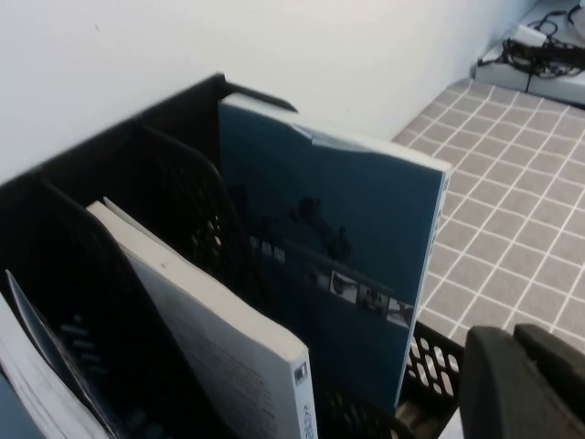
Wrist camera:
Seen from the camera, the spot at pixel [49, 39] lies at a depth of 32.3 cm.
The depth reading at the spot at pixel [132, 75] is 37.4 cm.
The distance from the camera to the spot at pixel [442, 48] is 81.6 cm.
